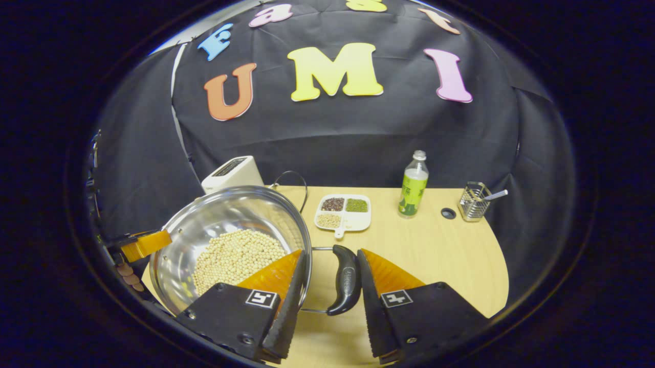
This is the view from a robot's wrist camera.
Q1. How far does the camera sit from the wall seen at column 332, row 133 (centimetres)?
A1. 61.6 centimetres

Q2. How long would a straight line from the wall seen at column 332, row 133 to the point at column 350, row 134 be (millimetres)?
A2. 68 millimetres

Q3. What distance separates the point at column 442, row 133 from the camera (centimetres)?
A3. 52.0 centimetres

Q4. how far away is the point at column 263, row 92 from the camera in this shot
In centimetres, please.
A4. 53.7 centimetres

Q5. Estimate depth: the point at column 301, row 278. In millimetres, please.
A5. 102 millimetres

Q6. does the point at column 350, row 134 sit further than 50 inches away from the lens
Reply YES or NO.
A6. NO

